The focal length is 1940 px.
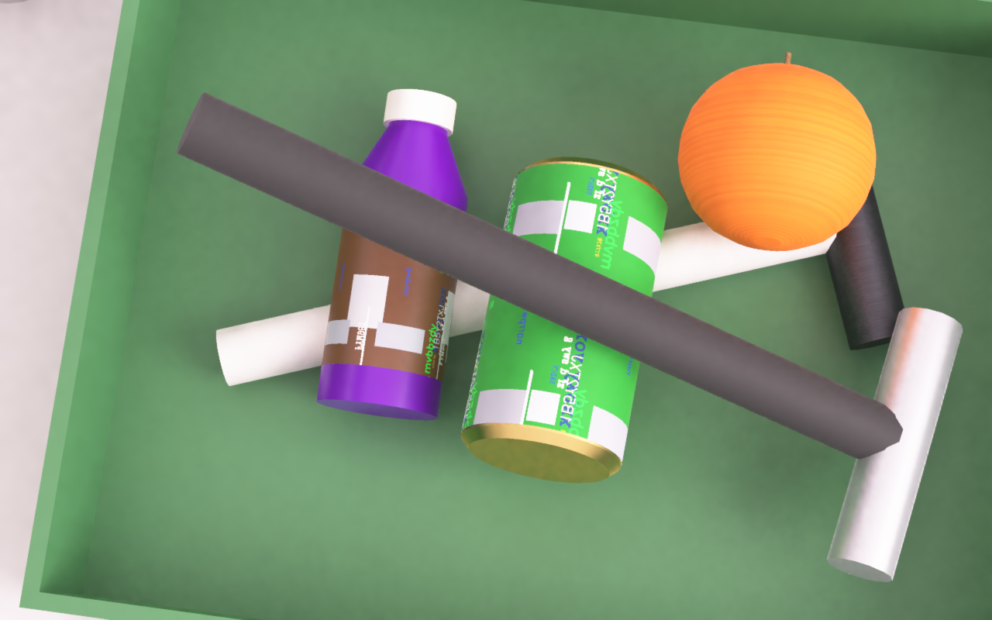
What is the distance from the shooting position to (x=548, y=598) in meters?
0.826

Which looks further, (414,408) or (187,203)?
(187,203)

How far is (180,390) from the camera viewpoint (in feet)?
2.767

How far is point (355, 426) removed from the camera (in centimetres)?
83.9

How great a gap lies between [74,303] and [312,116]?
148mm

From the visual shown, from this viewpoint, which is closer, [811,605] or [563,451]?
[563,451]

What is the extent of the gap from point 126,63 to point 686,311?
0.853 ft

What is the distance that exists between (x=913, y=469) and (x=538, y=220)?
7.12 inches

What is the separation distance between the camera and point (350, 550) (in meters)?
0.831

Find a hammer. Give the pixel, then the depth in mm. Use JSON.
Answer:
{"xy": [625, 321], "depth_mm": 746}

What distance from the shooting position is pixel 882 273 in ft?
2.688

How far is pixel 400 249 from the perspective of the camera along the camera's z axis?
73.0 centimetres

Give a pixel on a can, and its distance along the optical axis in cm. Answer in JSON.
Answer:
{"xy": [545, 367], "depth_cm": 76.1}

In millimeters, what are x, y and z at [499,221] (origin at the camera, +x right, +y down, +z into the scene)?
(2, -39, 852)

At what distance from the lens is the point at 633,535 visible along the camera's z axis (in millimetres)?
829

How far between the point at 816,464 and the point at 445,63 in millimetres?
240

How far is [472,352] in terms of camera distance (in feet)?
2.766

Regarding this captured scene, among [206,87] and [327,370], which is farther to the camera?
[206,87]

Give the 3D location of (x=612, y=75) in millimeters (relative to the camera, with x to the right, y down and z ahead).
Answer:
(52, -104, 862)
